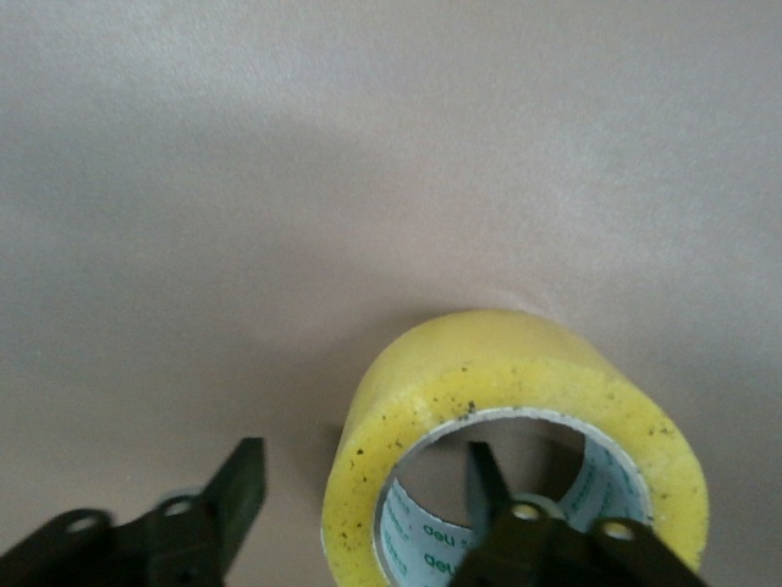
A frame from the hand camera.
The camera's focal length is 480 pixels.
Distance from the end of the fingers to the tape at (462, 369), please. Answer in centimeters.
6.8 cm from the fingertips.
